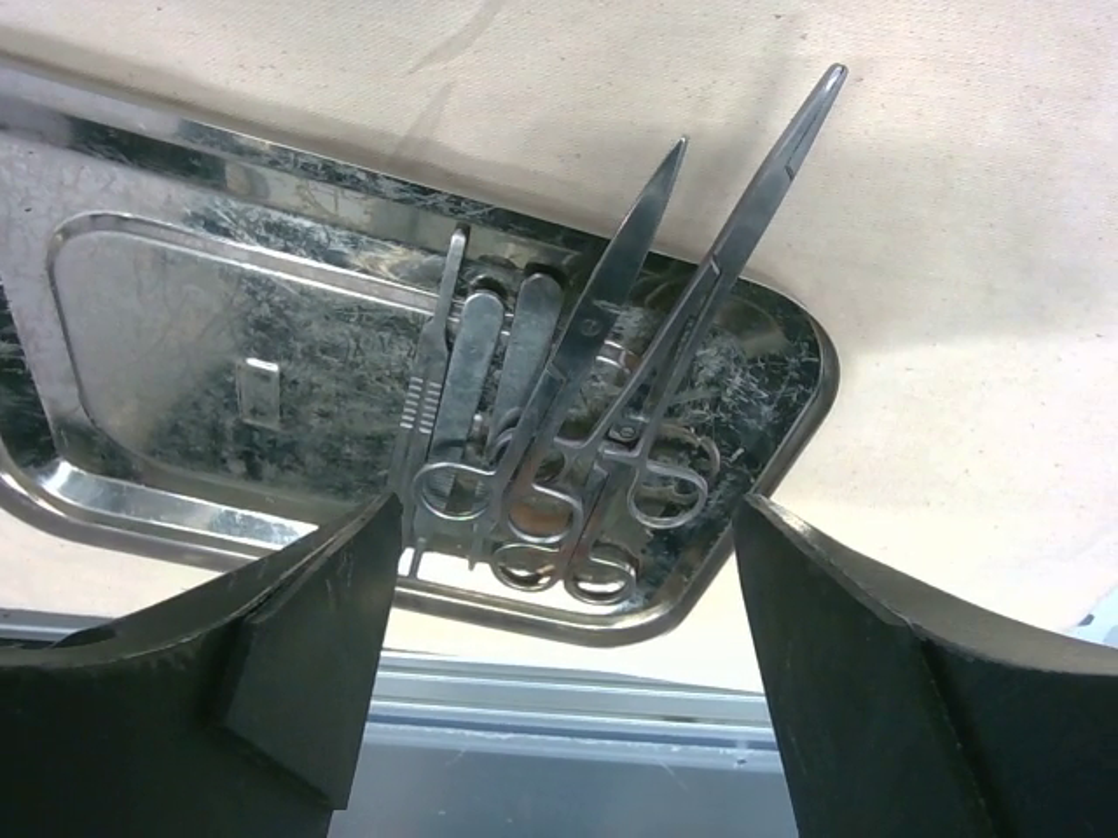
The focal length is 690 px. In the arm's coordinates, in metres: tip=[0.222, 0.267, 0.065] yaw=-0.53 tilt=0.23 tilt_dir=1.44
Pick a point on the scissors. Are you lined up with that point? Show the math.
Scissors: pixel (596, 313)
Where the gripper would land: (584, 379)
Error right in the image ≈ 0.003 m
Error up in the image ≈ 0.021 m
Image right, in the arm's axes = (cos(yaw), sin(yaw)) = (cos(-0.53), sin(-0.53)) = (0.863, -0.506)
Image up, in the arm's axes = (-sin(yaw), cos(yaw)) = (0.506, 0.863)
Move = error right · image right + error up · image up = 0.003 · (0.863, -0.506) + 0.021 · (0.506, 0.863) = (0.013, 0.017) m
Target = tip + move = (0.222, 0.267) + (0.013, 0.017) = (0.235, 0.284) m
Length of the move = √(0.013² + 0.017²) = 0.021 m
Lined up (within 0.02 m)? 0.021 ≥ 0.02, so no
